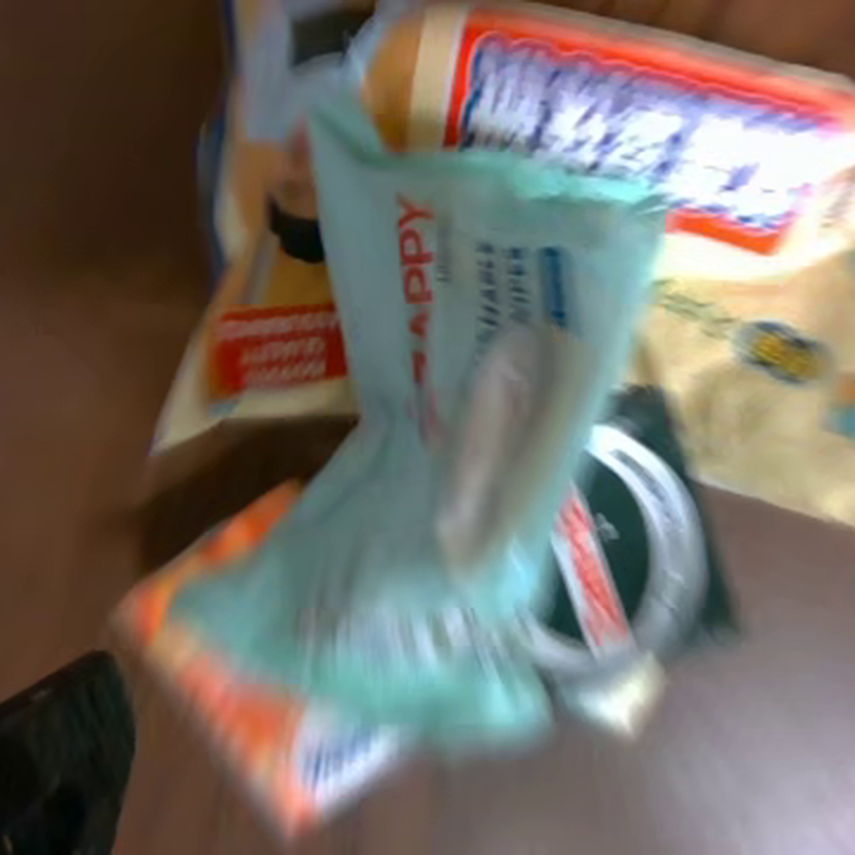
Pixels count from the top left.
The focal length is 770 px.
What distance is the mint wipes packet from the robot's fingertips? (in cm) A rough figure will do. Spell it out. eight centimetres
